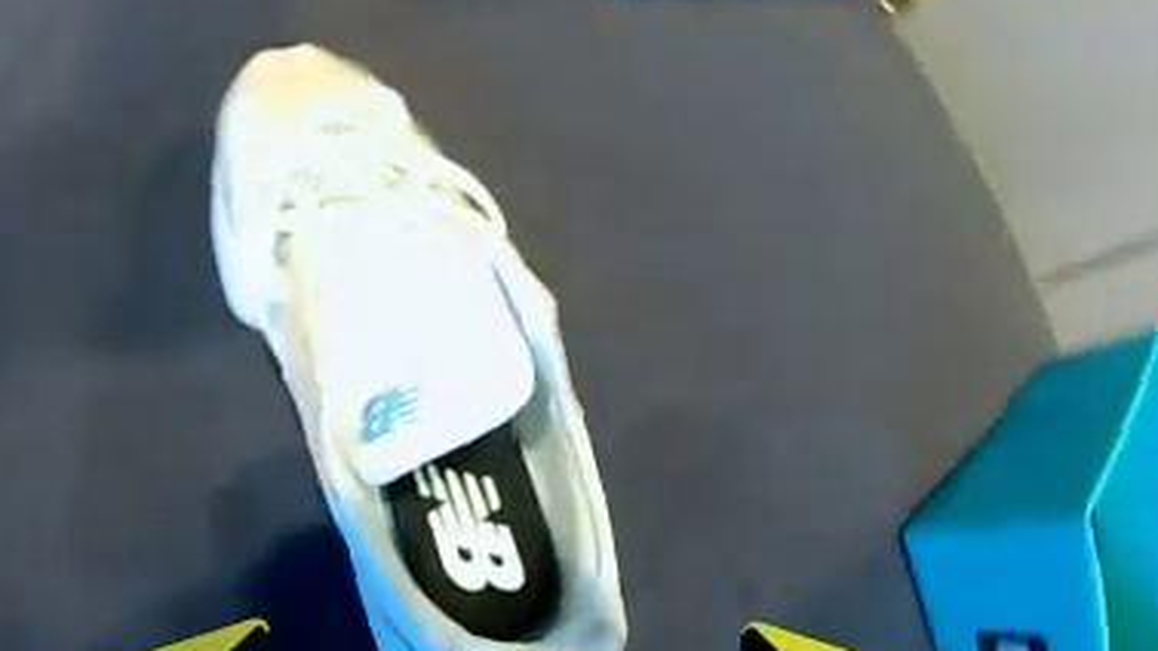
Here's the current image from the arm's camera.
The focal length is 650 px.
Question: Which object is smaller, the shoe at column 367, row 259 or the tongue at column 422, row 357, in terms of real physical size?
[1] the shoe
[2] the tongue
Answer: [2]

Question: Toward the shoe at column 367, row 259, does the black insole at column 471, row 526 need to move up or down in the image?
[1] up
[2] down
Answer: [1]

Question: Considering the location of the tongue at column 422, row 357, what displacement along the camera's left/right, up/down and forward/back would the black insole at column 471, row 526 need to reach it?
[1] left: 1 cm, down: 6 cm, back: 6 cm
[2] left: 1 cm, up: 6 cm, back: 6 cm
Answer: [2]

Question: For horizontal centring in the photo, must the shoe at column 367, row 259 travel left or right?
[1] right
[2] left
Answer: [1]

